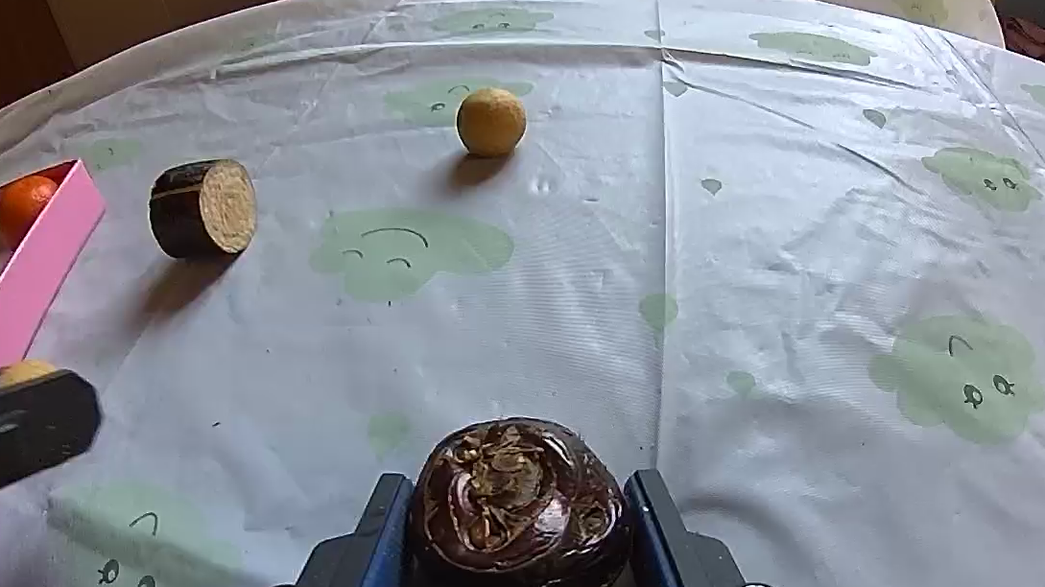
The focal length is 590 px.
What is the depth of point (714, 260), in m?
0.17
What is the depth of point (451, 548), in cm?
9.9
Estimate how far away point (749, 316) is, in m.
0.15
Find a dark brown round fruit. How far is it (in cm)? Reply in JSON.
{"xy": [521, 548], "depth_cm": 9.6}
